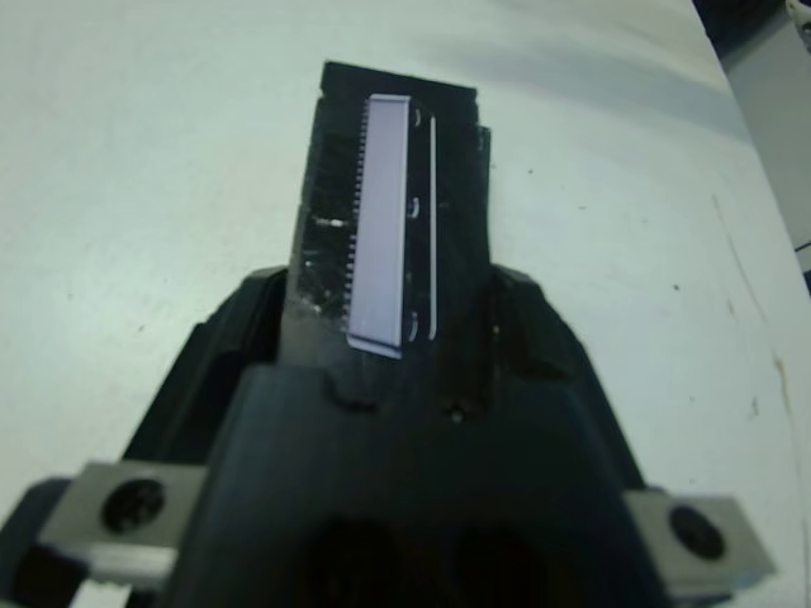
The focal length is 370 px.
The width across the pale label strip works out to 1.4 centimetres.
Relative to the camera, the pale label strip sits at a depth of 10.9 centimetres.
